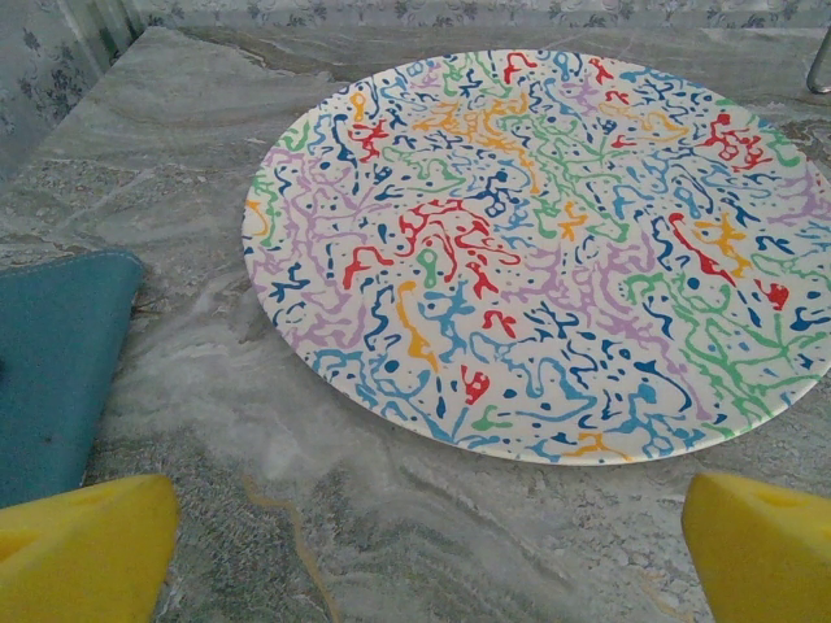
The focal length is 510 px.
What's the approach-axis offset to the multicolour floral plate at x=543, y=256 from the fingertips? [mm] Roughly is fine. 131 mm
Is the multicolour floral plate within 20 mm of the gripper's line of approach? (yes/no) no
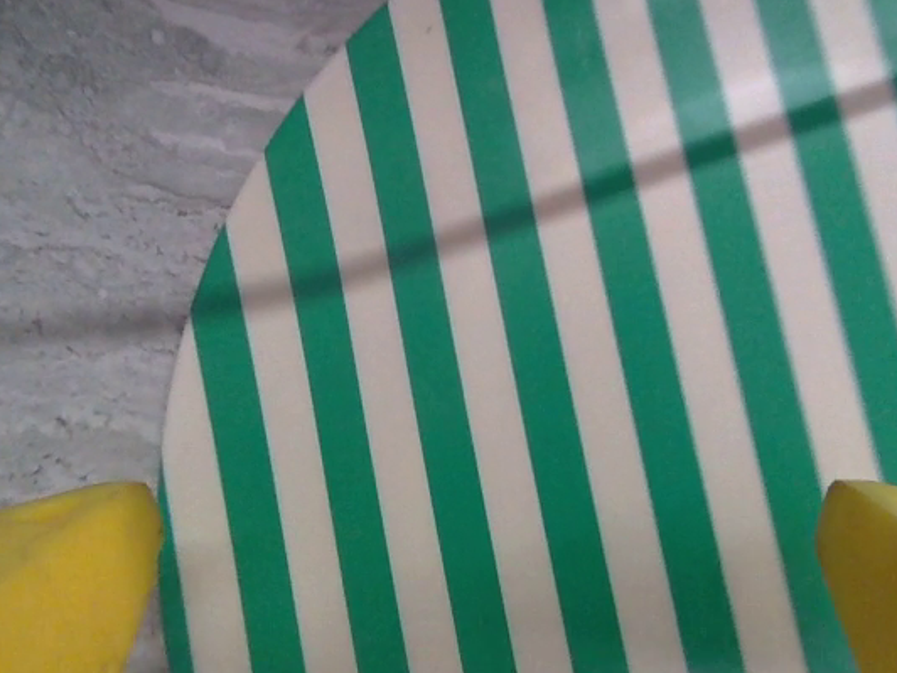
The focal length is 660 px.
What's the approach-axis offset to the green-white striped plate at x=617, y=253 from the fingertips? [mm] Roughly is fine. 53 mm
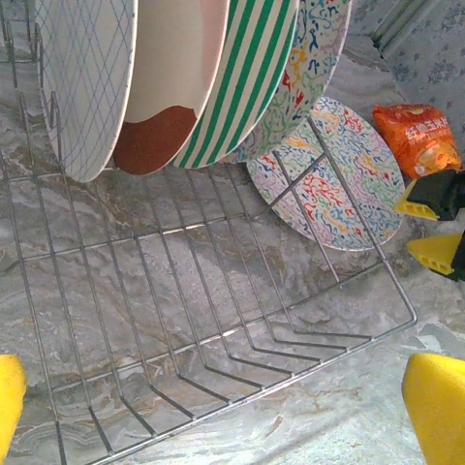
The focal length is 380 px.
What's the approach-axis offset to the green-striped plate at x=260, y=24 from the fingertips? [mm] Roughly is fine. 265 mm
